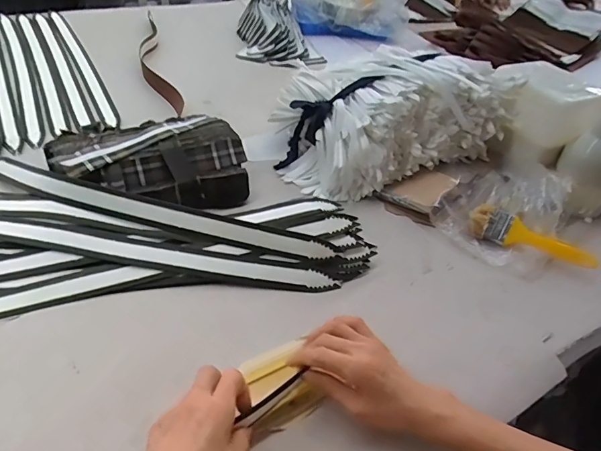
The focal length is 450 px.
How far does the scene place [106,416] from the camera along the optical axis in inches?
17.26

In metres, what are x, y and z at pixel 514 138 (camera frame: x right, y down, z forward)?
(0.362, -0.147, 0.755)

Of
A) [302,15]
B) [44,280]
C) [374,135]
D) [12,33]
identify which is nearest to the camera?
[44,280]

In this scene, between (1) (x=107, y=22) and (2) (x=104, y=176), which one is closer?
(2) (x=104, y=176)

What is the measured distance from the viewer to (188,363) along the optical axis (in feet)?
1.635

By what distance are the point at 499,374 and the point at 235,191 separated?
0.428 m

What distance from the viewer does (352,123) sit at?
0.702 meters

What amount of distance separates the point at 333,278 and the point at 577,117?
0.471m

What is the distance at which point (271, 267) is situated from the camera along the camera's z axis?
0.569 metres

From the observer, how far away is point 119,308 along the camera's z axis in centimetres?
51.9

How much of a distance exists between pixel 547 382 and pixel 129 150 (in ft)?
2.023

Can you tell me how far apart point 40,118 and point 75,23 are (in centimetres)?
48.0

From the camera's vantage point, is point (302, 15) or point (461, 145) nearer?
point (461, 145)

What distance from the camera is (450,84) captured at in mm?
707

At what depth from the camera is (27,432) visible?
41.4 centimetres

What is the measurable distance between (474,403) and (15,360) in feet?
1.632

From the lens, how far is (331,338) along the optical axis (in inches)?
17.33

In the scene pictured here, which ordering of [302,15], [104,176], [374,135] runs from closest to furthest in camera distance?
[104,176]
[374,135]
[302,15]

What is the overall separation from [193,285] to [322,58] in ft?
2.718

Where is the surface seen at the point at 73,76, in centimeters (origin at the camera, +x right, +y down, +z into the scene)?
(-49.2, -32.3, 97.0)

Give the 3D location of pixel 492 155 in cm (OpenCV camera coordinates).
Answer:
(33.2, -12.1, 77.5)

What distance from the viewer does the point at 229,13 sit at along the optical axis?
1.322 m

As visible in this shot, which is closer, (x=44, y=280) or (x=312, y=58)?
(x=44, y=280)
